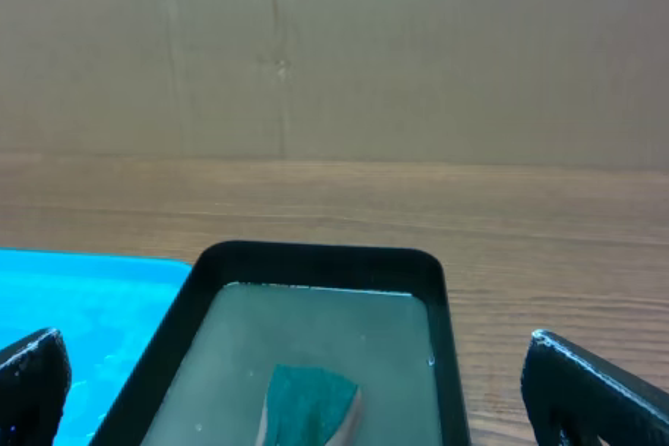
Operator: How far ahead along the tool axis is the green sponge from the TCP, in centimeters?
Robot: About 11.4 cm along the axis.
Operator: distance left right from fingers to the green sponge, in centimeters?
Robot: Maybe 1.0 cm right.
